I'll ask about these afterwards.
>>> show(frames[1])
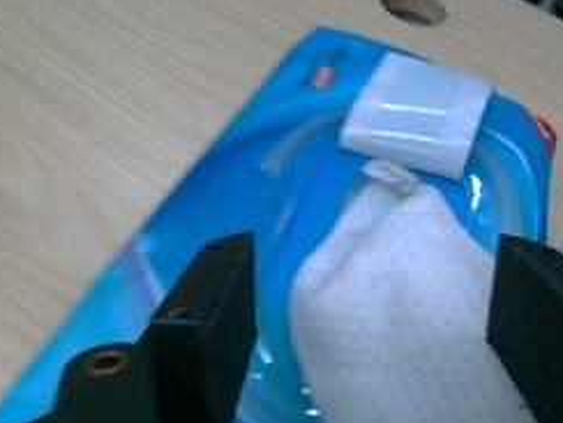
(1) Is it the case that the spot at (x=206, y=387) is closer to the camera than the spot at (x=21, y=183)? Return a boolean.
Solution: True
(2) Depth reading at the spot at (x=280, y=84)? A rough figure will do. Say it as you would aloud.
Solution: Eighteen centimetres
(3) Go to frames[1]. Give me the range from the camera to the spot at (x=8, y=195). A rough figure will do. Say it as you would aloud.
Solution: Twenty-two centimetres
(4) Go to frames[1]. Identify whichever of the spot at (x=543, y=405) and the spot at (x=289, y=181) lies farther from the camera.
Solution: The spot at (x=289, y=181)
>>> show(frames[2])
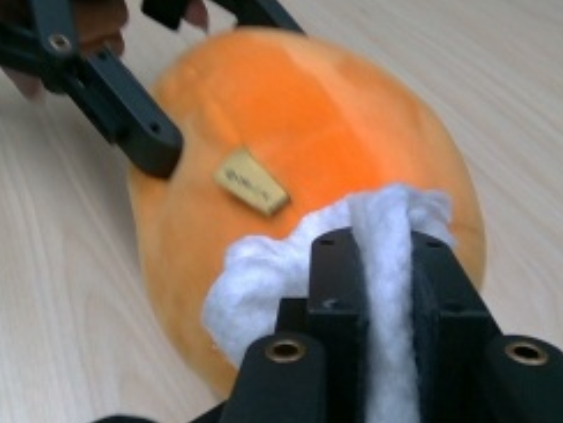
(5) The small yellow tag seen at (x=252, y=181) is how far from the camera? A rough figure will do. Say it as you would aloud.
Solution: Twelve centimetres
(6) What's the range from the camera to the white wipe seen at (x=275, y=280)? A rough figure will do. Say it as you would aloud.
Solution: Nine centimetres
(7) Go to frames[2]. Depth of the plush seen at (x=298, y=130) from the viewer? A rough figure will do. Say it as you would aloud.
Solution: Thirteen centimetres
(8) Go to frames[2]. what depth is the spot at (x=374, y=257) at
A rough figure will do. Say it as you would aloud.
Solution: Nine centimetres
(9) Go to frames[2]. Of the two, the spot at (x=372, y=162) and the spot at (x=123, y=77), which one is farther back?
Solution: The spot at (x=123, y=77)
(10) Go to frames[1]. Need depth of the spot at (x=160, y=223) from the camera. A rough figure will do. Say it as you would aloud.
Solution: Fifteen centimetres
